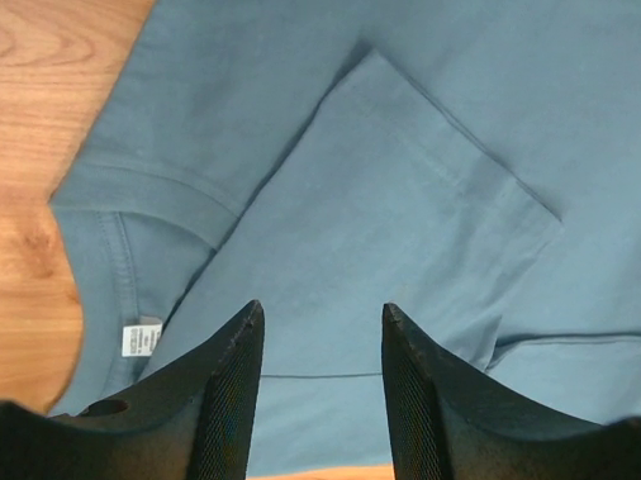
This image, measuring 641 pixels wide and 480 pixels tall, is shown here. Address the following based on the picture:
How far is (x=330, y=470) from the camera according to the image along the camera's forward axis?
38.8cm

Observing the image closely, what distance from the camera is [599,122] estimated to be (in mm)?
297

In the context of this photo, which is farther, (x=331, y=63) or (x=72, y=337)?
(x=72, y=337)

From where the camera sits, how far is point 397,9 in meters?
0.23

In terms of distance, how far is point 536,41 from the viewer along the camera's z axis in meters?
0.26

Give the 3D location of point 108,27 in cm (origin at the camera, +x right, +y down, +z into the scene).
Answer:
(-8.8, -8.8, 20.5)

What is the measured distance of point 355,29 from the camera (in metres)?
0.23

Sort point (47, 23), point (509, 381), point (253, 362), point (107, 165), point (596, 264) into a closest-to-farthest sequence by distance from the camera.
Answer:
point (253, 362) < point (47, 23) < point (107, 165) < point (596, 264) < point (509, 381)

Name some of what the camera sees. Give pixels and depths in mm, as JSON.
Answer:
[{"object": "shirt", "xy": [444, 129], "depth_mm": 269}]

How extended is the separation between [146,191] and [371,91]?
12.2cm

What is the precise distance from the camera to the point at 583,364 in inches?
16.26

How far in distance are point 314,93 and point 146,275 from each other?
12.9 cm

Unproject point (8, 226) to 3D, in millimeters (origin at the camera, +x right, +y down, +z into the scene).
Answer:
(-146, -7, 231)

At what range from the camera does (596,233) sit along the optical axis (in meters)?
0.34

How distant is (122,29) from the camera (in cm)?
20.6

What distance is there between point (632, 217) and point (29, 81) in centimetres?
37.3

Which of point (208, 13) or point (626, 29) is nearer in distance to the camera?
point (208, 13)

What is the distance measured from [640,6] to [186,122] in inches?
9.89
